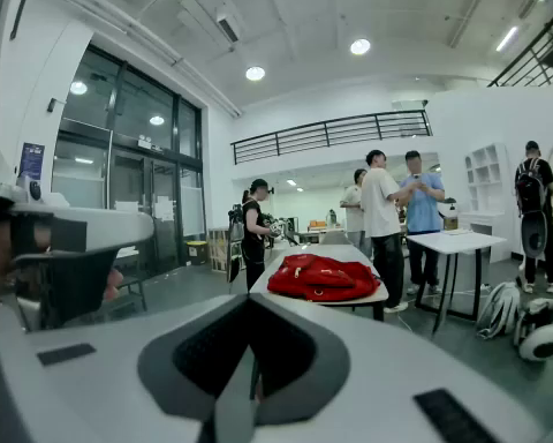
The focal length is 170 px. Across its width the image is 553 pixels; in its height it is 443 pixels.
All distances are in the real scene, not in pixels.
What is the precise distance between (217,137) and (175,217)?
2.701m

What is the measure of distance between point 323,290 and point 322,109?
18.076ft

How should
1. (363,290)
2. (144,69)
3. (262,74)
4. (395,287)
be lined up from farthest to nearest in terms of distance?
1. (262,74)
2. (144,69)
3. (395,287)
4. (363,290)

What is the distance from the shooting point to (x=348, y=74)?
424.0cm

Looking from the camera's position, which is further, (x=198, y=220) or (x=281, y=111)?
(x=281, y=111)

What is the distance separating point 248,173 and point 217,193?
4.352ft

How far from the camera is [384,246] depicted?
1637mm

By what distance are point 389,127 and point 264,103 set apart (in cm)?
396.8

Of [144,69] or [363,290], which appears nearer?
[363,290]

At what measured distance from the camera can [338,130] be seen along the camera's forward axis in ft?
15.060

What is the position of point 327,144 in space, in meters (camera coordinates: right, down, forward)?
(1.512, -2.156, 4.713)

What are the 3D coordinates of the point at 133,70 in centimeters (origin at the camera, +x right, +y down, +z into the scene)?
(-291.6, -319.7, 214.2)

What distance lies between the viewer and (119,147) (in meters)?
2.146

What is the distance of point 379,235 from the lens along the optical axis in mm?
1628

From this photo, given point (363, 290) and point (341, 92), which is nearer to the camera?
point (363, 290)

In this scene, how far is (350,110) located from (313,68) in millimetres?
1627

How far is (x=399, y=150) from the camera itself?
405.0 cm

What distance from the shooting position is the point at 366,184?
5.733 feet

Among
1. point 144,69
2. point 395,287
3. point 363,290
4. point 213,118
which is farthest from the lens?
point 213,118

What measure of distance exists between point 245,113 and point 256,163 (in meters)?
1.929

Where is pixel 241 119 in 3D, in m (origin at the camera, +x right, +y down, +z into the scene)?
(-1.136, -3.542, 5.374)

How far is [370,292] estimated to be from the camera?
2.276ft

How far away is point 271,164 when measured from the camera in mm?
5133
